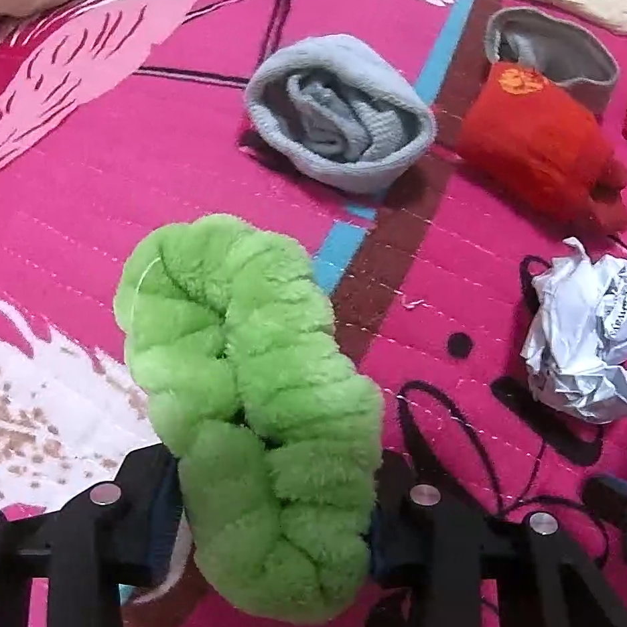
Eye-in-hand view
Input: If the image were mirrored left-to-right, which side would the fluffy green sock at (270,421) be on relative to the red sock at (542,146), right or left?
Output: Right
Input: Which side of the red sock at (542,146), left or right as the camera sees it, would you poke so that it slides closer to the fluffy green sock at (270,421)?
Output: Right
